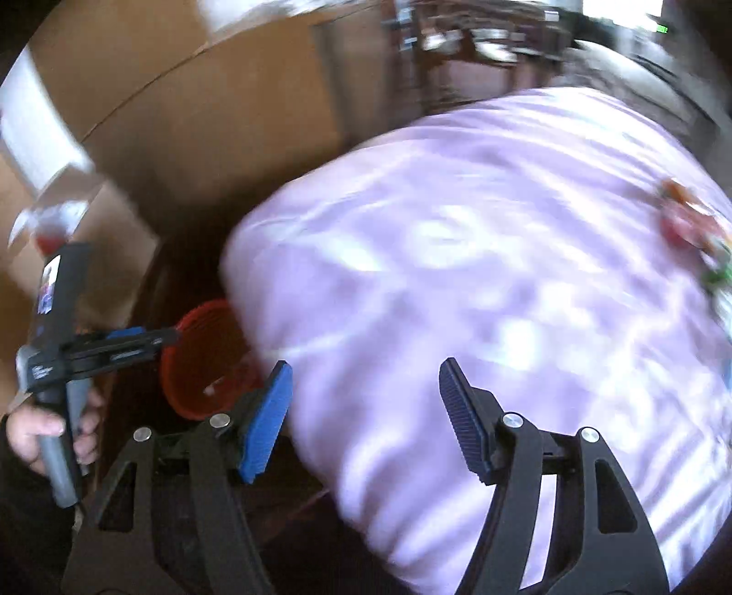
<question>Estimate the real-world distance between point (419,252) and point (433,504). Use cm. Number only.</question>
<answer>16.7</answer>
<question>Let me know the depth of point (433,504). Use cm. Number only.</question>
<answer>12.3</answer>
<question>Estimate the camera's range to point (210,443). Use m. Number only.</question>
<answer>0.062</answer>
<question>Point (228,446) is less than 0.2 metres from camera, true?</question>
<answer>Yes</answer>
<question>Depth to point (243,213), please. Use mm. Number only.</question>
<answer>458</answer>
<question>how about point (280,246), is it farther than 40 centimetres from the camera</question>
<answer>No</answer>
